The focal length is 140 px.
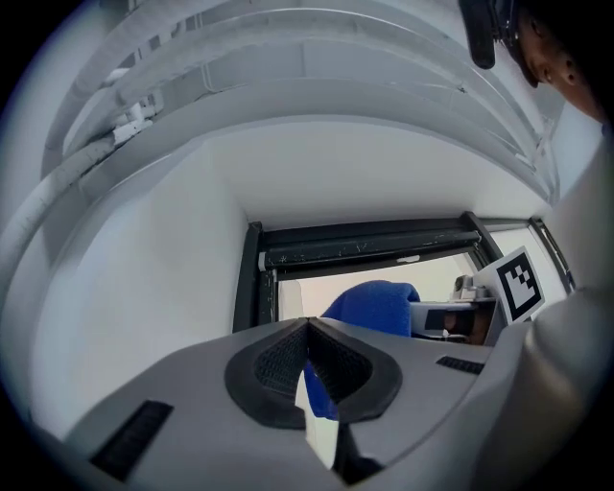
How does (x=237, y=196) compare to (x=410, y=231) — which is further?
(x=410, y=231)

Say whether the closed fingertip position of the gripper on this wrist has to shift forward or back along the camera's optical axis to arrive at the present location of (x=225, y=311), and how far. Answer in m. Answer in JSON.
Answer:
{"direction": "forward", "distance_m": 0.129}

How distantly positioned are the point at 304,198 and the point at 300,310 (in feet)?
0.973

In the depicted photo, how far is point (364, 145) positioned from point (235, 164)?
0.273m

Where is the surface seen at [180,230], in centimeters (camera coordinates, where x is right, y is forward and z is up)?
(-16.5, 15.3, 2.1)

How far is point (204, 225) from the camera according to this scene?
0.685 ft

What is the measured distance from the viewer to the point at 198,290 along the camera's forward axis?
0.575 feet

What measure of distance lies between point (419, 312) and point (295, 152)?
0.322 meters

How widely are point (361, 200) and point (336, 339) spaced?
380 mm

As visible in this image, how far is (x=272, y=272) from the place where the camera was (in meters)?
0.349

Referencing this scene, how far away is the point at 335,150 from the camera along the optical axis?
263 mm

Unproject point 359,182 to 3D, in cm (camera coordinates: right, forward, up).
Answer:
(12.8, 33.2, 16.0)

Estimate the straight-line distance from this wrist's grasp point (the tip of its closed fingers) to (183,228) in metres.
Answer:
0.196

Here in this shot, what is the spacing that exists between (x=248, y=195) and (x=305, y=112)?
0.223 meters

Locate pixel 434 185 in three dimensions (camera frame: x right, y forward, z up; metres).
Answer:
(0.380, 0.335, 0.185)

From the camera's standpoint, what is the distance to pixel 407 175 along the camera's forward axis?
12.28 inches

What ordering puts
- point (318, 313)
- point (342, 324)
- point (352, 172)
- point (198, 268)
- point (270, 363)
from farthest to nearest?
point (318, 313), point (352, 172), point (198, 268), point (342, 324), point (270, 363)

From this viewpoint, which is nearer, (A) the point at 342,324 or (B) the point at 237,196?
(A) the point at 342,324

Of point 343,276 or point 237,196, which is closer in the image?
point 237,196

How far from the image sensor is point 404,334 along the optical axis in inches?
3.62

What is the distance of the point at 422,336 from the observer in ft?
0.330

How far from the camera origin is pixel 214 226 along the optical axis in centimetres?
23.8

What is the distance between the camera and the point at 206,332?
172mm

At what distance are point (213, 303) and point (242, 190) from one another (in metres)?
0.258

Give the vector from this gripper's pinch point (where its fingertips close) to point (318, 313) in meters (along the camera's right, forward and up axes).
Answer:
(0.022, 0.259, -0.125)

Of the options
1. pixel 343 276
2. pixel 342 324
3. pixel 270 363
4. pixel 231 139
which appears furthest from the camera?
pixel 343 276

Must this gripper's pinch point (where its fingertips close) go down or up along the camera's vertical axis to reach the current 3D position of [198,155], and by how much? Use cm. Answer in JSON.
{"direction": "up", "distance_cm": 20.2}
